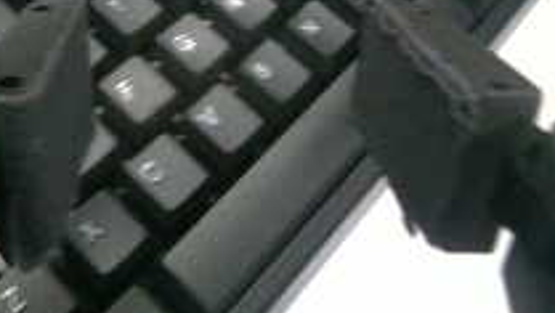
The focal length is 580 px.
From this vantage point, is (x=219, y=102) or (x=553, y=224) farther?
(x=219, y=102)

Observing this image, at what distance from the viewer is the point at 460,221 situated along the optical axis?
91mm

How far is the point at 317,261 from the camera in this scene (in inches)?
5.72

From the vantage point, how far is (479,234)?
92 millimetres

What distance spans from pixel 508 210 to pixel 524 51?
119mm

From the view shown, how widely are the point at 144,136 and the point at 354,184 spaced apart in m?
0.050

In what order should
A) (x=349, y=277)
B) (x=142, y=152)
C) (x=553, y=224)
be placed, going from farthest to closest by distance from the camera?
(x=349, y=277) → (x=142, y=152) → (x=553, y=224)

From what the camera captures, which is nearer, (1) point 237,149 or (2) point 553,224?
(2) point 553,224

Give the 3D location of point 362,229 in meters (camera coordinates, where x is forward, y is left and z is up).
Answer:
(0.152, -0.020, -0.018)

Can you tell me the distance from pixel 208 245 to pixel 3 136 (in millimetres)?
57

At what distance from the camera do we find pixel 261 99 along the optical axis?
139mm

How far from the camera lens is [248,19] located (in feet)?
0.475

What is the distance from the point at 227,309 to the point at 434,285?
0.056m

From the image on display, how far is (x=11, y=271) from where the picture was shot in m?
0.109

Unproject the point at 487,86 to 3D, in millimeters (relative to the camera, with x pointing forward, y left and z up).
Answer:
(84, -28, 10)

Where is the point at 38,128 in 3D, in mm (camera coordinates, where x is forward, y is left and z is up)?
(75, 33, 4)

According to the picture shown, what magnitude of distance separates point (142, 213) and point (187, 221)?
0.033 feet

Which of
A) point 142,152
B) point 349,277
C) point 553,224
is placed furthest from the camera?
point 349,277

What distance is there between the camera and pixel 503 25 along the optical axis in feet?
0.568

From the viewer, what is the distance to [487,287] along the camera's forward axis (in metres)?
0.153

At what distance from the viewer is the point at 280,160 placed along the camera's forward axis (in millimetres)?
134

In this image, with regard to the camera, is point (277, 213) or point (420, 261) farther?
point (420, 261)
